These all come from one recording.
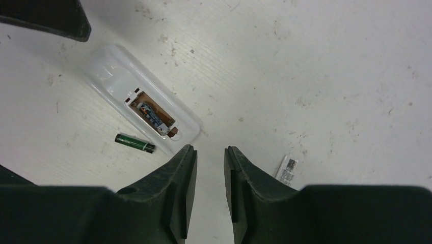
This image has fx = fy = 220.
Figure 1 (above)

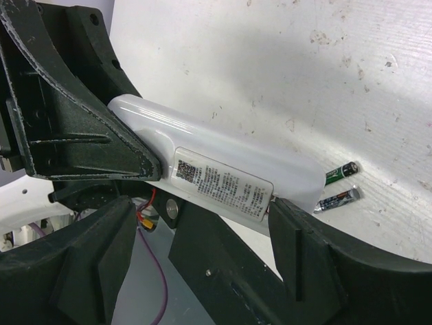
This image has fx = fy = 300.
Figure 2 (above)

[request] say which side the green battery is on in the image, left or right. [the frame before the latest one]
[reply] Left.
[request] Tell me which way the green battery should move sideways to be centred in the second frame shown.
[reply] Left.
